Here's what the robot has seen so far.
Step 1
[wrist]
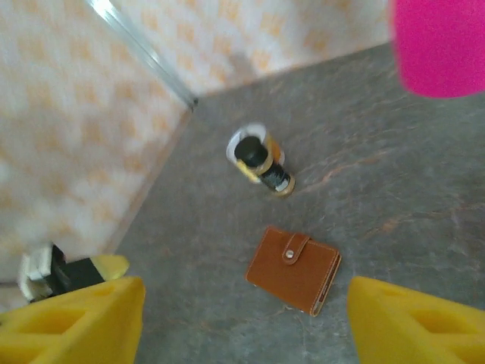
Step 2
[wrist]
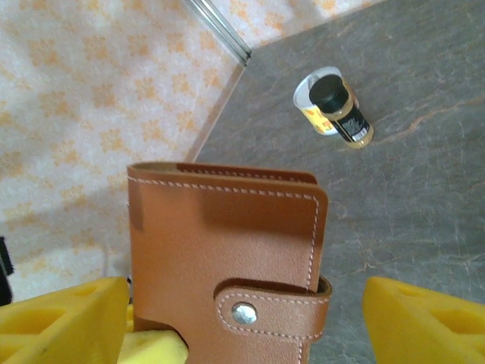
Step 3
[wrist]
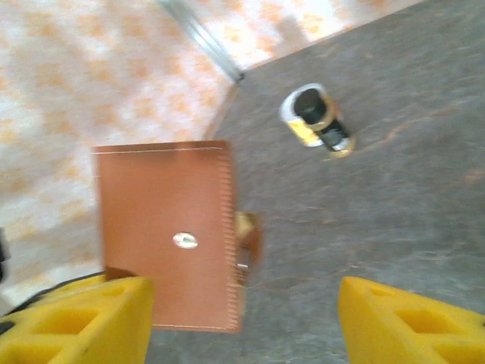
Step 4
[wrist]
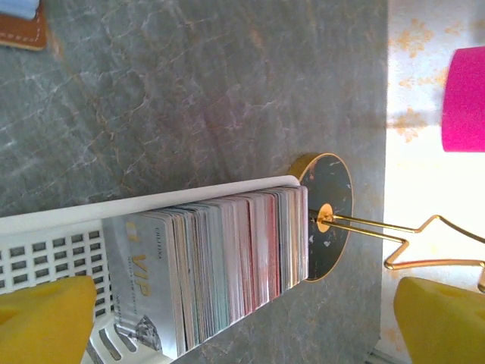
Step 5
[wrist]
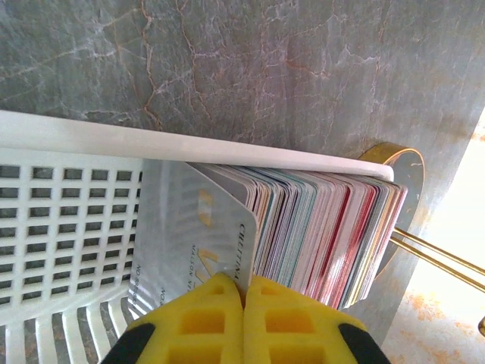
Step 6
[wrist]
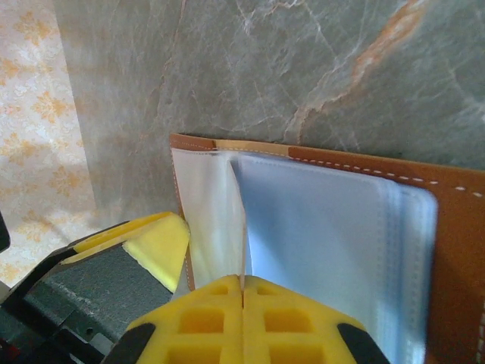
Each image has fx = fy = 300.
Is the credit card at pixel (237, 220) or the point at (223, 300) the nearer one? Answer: The point at (223, 300)
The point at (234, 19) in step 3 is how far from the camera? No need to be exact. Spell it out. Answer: Twenty-eight inches
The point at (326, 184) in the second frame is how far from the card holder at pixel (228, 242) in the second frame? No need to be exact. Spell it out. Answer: Twelve inches
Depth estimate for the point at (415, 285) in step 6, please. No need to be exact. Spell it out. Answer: Three inches
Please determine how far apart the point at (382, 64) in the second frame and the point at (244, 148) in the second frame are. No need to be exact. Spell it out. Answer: Eleven inches
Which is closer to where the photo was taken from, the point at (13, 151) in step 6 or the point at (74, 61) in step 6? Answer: The point at (74, 61) in step 6
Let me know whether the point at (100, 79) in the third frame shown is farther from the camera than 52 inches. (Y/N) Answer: N
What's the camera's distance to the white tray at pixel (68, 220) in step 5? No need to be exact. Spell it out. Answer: Four inches
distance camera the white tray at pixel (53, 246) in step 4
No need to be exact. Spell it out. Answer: Seven inches
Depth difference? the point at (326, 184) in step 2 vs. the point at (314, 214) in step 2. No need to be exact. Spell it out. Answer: Twelve inches
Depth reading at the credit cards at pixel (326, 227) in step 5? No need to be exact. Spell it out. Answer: Five inches
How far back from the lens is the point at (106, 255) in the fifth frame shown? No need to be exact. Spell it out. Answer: Five inches
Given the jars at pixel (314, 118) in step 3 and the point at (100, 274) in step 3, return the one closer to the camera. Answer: The point at (100, 274) in step 3
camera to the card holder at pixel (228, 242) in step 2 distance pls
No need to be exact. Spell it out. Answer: Four inches
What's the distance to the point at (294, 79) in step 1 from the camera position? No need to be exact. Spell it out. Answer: Twenty-four inches
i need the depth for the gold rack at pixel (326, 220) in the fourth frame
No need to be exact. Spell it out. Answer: Fourteen inches
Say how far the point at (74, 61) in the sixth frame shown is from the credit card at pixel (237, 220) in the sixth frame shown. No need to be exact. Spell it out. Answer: Seventeen inches
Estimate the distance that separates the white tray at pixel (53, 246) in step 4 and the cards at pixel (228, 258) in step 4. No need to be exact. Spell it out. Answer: Four inches
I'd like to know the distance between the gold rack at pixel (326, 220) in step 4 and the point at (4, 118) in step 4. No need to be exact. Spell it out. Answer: Twelve inches
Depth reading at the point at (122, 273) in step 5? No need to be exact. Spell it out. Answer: Five inches
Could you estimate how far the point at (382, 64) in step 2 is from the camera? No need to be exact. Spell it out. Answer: Seventeen inches
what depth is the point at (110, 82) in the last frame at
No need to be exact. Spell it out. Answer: Eleven inches
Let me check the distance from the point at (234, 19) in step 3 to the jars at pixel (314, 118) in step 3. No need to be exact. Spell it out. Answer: Nineteen inches
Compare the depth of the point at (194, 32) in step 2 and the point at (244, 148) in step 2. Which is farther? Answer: The point at (194, 32) in step 2
